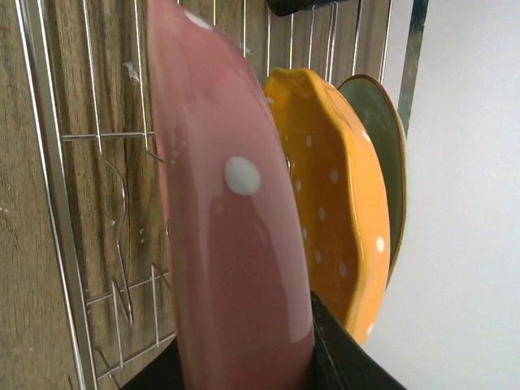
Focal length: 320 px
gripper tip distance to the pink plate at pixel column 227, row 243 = 0.046 m.
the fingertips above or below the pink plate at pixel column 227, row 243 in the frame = Below.
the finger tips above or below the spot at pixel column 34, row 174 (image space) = Below.
